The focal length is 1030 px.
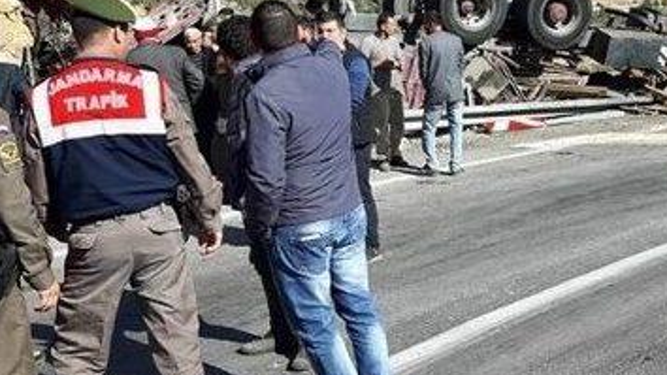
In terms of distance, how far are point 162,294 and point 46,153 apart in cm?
71

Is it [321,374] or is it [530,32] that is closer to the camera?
[321,374]

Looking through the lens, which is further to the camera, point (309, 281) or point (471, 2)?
point (471, 2)

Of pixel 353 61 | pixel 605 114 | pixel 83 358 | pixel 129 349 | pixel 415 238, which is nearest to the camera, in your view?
pixel 83 358

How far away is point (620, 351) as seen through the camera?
5.54m

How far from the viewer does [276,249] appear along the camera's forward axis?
438 cm

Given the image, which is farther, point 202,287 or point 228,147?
point 202,287

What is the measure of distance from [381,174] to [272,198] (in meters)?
7.15

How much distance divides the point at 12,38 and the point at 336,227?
11.9m

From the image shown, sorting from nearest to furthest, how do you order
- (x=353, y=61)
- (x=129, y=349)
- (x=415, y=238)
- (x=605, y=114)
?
(x=129, y=349), (x=353, y=61), (x=415, y=238), (x=605, y=114)

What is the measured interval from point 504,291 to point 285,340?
1.74 meters

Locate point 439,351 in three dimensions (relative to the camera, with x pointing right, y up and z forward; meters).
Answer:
(0.58, -0.90, 5.64)

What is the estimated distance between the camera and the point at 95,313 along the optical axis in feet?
13.1

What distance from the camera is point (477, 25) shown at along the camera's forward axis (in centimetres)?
1537

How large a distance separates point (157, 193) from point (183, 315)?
1.69 ft

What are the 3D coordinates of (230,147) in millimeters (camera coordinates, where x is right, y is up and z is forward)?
(-446, 172, 4473)

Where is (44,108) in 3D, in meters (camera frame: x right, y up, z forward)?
(-1.10, 0.30, 3.91)

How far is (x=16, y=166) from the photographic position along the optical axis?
371 centimetres

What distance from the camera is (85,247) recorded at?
3.94 m

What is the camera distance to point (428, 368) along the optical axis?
539cm

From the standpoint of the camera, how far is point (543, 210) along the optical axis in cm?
919

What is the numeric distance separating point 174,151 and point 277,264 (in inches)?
27.7

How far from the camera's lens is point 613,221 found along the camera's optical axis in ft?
28.3
